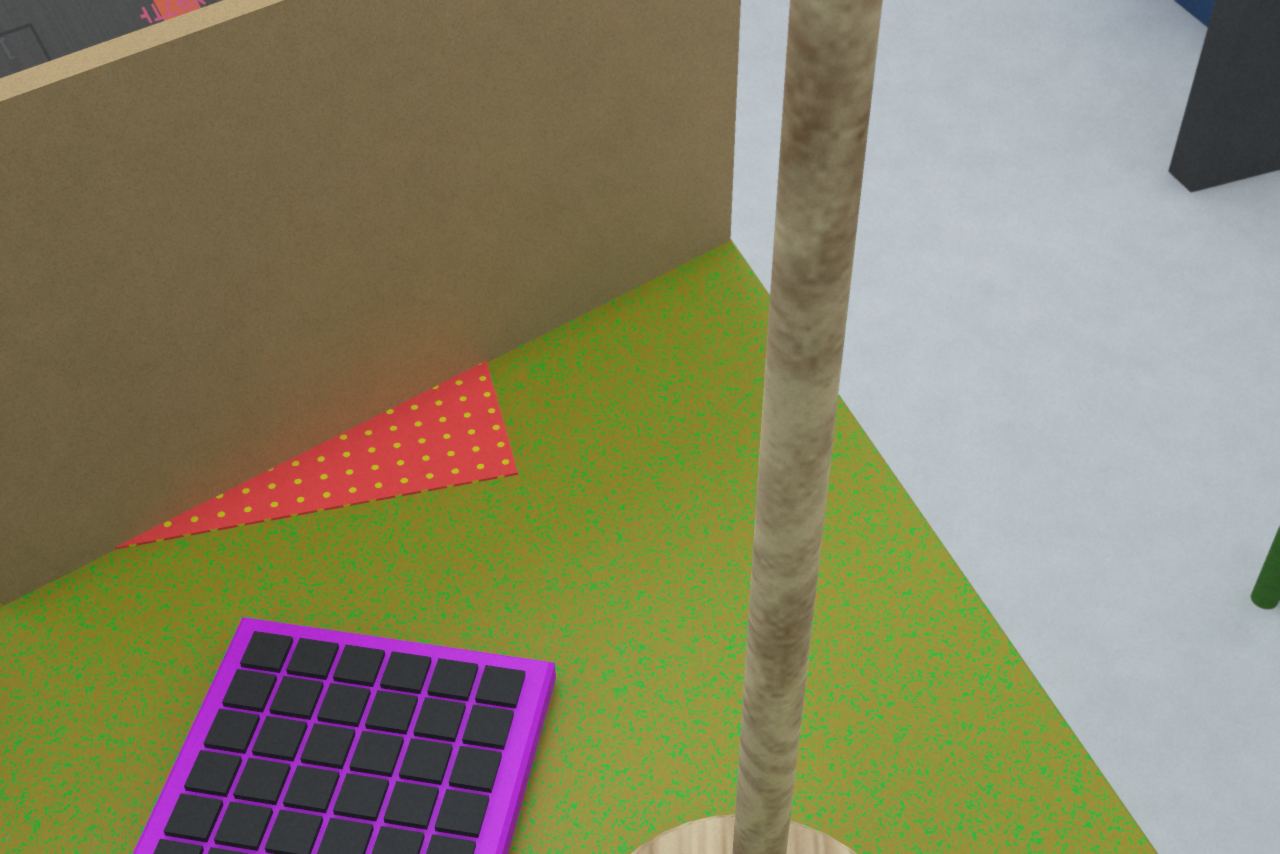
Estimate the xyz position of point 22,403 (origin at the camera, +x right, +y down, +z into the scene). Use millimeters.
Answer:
(-239, -9, 609)

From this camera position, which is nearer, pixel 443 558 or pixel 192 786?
pixel 192 786

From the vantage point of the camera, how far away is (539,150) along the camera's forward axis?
709 millimetres

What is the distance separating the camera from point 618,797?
1.942 ft

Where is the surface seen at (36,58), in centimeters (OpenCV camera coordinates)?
(-28.7, -17.5, 74.8)

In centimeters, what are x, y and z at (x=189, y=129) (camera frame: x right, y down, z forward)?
(-16.8, -11.1, 58.7)

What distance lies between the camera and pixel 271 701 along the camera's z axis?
0.607 metres

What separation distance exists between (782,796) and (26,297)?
1.106 ft

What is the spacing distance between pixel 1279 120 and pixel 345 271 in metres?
1.803

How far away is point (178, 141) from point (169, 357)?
9.7cm

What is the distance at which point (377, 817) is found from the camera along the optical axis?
1.870ft

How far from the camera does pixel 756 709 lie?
41.8 centimetres

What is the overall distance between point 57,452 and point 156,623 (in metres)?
0.081

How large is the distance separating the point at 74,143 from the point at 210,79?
55 mm

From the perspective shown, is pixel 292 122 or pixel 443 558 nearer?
pixel 292 122

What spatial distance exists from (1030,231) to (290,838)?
173.5 cm

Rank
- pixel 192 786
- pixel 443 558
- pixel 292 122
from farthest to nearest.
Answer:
pixel 443 558
pixel 292 122
pixel 192 786

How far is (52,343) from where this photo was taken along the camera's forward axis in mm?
602

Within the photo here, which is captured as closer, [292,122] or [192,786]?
[192,786]

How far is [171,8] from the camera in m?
0.779

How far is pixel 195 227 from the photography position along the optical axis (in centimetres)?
61.4

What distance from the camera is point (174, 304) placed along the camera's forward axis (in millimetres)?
628

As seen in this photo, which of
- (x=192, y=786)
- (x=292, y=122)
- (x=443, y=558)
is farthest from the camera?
(x=443, y=558)
